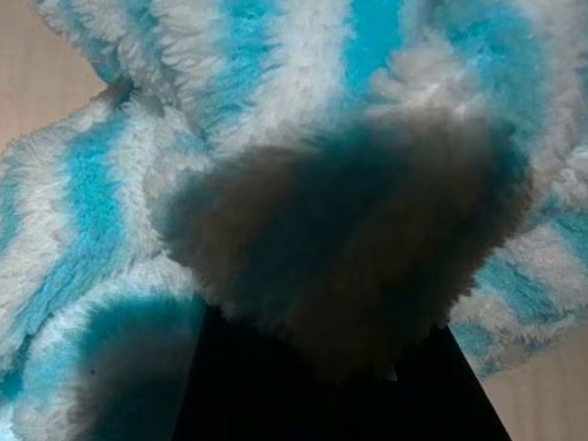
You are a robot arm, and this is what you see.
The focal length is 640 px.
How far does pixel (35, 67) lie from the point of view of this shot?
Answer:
25.4 centimetres.
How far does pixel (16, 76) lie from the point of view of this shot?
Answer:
25.2 centimetres.
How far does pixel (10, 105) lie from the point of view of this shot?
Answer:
24.9 centimetres.
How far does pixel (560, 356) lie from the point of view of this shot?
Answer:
26.7 centimetres.
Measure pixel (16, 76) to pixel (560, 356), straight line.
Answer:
25.2 centimetres.
